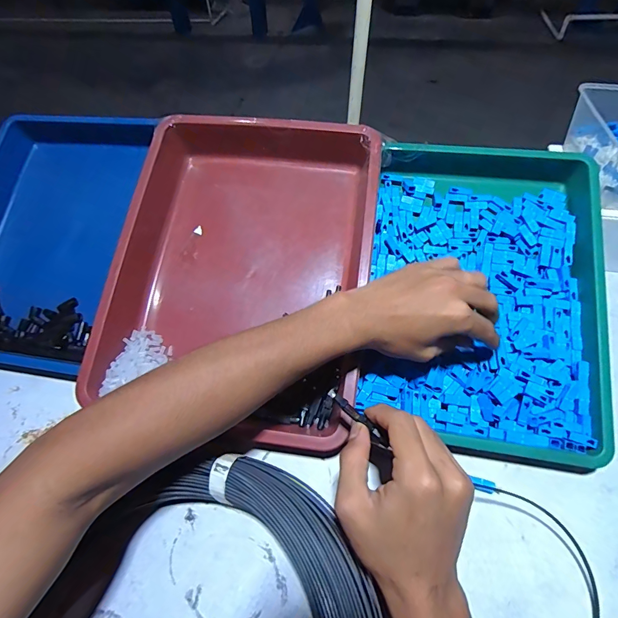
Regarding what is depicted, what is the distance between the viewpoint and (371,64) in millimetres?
2398

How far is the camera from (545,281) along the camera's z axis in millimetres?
383

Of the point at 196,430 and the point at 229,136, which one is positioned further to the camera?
the point at 229,136

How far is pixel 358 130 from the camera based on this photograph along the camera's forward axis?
412 millimetres

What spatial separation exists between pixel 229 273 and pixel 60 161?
329 millimetres

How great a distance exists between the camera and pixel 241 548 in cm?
31.0

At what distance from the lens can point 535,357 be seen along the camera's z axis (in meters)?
0.359

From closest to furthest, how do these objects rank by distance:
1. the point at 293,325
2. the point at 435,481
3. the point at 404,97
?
the point at 435,481 < the point at 293,325 < the point at 404,97

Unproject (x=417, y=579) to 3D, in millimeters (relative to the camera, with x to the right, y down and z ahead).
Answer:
(66, 163, 224)

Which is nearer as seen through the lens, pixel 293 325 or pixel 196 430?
pixel 196 430

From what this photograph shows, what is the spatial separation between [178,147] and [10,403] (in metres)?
0.343

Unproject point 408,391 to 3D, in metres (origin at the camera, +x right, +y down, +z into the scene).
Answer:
(0.097, 0.080, 0.360)

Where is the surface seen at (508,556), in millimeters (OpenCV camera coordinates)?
(164, 204, 305)

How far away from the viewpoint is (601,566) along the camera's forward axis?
297mm

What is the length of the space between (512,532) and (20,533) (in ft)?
1.159

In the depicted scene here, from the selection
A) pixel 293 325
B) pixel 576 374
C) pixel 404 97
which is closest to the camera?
pixel 293 325

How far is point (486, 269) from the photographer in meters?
0.399

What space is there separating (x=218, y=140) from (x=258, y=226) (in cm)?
11.7

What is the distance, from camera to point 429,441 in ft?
0.817

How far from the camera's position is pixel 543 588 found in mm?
292

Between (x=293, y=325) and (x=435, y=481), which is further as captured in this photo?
(x=293, y=325)

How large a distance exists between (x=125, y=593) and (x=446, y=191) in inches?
19.37
